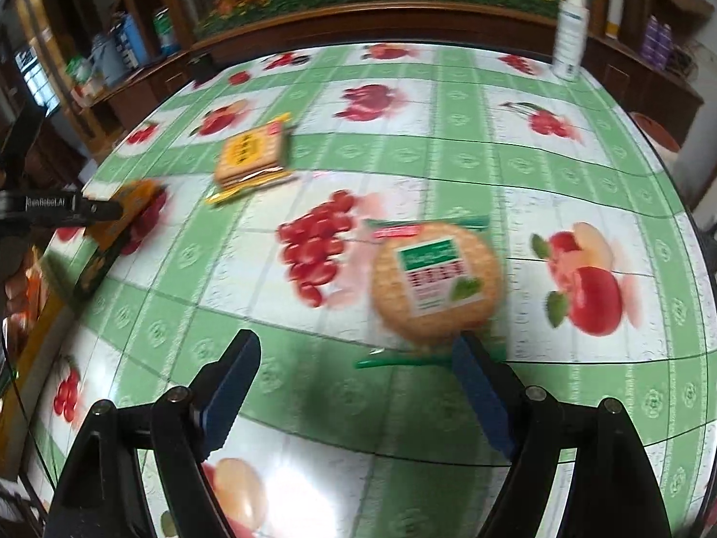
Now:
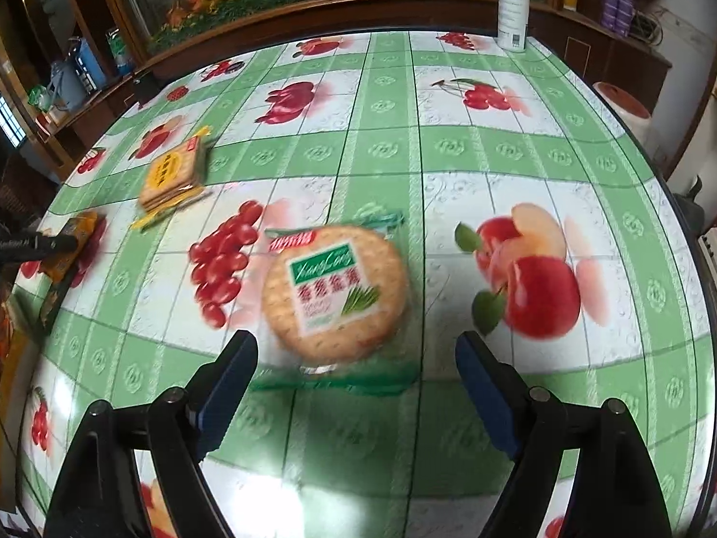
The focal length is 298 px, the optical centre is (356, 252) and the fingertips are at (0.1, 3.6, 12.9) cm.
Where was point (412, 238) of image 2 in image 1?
[495, 242]
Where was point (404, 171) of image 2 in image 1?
[484, 182]
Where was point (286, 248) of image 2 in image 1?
[390, 238]
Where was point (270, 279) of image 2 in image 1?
[378, 264]
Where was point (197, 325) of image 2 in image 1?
[289, 303]
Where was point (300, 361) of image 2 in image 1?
[403, 341]
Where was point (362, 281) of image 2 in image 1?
[467, 273]
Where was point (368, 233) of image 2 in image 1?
[466, 232]
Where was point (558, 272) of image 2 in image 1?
[607, 282]
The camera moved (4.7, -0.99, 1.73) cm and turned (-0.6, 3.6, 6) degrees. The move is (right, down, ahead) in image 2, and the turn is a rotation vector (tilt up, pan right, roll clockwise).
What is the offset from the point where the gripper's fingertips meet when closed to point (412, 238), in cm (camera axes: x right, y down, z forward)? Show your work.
Match in image 1: (495, 242)
Lens distortion: too large to triangulate
Depth ≈ 16.8 cm
Right of the camera = (x - centre x) · depth / focal length = (412 - 356) · 16.8 / 298 = 3.2 cm
Down from the camera = (y - centre y) · depth / focal length = (238 - 252) · 16.8 / 298 = -0.8 cm
From the fingertips = (right, down, depth) - fingertips = (3.2, -0.8, 16.8) - (0.1, 3.6, 12.9) = (3.1, -4.4, 3.9) cm
Between the fingers? no
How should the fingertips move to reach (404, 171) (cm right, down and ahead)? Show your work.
Match in image 1: (484, 182)
Lens distortion: too large to triangulate
Depth ≈ 19.8 cm
Right of the camera ≈ 3.3 cm
Down from the camera ≈ -5.6 cm
From the fingertips = (right, down, depth) - fingertips = (3.3, -5.6, 19.8) - (0.1, 3.6, 12.9) = (3.2, -9.2, 6.9) cm
Between the fingers? no
